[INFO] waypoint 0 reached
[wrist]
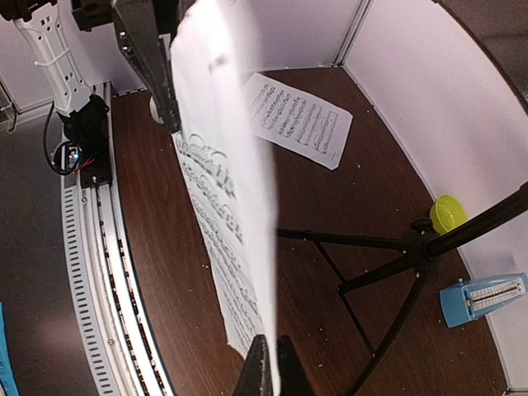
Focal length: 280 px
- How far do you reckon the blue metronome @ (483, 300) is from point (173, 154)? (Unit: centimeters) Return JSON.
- {"estimate_cm": 71.6}
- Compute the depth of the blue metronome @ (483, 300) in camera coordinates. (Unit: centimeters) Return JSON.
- {"estimate_cm": 42.8}
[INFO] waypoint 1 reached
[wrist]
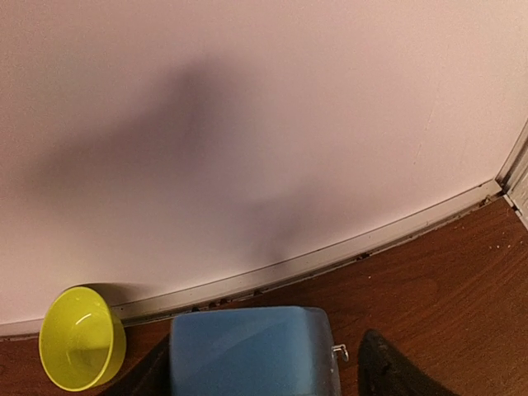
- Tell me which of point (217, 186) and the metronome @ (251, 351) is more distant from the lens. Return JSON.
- {"estimate": "point (217, 186)"}
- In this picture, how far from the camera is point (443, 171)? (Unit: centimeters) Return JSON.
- {"estimate_cm": 26.2}
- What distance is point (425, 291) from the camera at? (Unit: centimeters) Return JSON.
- {"estimate_cm": 24.2}
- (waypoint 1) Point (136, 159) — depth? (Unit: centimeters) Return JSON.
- {"estimate_cm": 16.5}
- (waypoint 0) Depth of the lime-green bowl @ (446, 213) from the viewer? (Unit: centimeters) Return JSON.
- {"estimate_cm": 61.6}
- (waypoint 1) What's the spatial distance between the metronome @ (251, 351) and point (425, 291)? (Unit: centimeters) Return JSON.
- {"estimate_cm": 25.0}
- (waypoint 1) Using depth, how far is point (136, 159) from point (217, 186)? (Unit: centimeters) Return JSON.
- {"estimate_cm": 6.1}
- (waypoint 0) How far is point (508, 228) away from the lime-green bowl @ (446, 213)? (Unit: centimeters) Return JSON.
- {"estimate_cm": 17.3}
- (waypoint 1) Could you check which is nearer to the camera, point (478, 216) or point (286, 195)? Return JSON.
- {"estimate": "point (286, 195)"}
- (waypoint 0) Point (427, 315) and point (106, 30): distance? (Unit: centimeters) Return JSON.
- {"estimate_cm": 96.1}
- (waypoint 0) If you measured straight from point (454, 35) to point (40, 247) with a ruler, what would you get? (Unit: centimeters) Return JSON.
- {"estimate_cm": 99.6}
